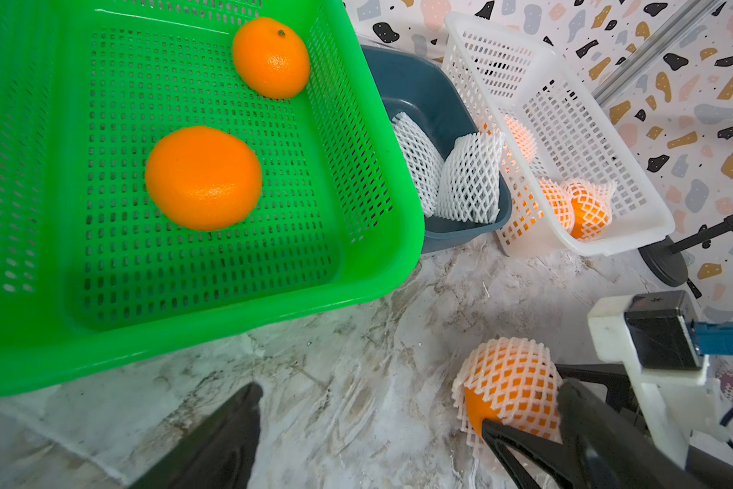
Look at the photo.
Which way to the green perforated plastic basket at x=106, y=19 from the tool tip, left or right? left
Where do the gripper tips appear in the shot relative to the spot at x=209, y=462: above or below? above
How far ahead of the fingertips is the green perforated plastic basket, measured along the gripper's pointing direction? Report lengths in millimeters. 280
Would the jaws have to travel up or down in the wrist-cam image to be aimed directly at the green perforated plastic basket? up
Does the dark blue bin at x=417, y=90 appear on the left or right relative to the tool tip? right
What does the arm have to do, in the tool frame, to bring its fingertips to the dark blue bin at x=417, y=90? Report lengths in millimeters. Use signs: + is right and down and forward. (14, -46, 392)
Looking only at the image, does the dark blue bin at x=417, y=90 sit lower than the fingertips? no
